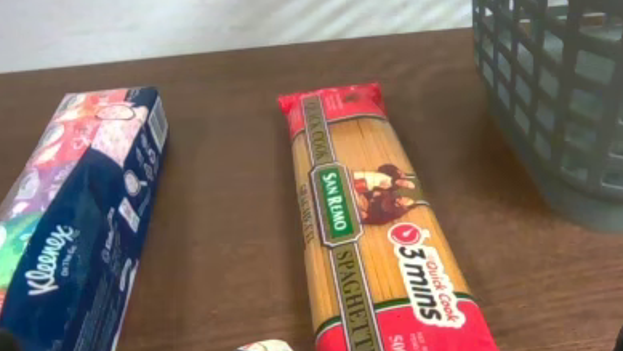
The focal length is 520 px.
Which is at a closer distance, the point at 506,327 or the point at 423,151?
the point at 506,327

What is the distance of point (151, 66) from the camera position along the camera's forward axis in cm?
58.6

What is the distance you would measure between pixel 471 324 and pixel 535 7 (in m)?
0.182

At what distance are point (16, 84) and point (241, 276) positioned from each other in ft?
1.317

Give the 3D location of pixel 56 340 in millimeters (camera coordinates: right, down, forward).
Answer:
(-38, 25, 80)

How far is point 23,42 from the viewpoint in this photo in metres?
0.583

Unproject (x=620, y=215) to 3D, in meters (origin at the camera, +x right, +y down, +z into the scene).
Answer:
(0.197, 0.026, 0.317)

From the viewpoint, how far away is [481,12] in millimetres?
391

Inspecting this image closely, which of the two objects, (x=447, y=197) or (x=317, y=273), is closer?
(x=317, y=273)

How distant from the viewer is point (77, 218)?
0.293 meters

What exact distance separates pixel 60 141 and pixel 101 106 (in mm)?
46

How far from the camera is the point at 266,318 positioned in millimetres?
301

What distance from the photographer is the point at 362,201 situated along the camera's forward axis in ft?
1.076

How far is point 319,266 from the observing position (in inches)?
11.73

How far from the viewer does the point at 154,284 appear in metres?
0.330

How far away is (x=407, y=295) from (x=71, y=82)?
1.511 ft

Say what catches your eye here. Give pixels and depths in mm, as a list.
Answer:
- spaghetti (370, 262): 288 mm

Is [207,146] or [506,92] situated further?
[207,146]
